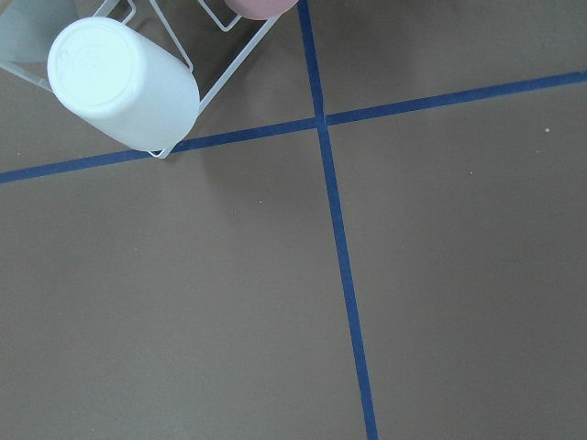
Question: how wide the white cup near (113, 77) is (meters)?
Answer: 0.06 m

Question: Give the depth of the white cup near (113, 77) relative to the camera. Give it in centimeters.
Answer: 23 cm

